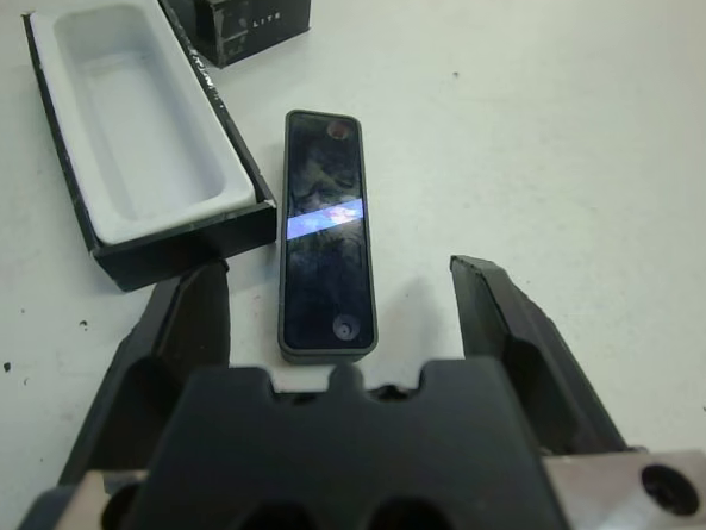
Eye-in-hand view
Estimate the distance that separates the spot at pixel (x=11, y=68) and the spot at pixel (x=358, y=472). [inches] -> It comes to 8.9 in.
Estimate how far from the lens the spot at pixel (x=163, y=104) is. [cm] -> It's 15.6 cm away.
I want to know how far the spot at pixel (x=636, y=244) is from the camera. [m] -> That's 0.192 m.
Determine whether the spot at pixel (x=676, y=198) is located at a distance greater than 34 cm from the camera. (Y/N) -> N
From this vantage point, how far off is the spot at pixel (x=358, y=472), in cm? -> 4.5 cm.
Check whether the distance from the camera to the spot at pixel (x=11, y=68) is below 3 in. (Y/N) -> N
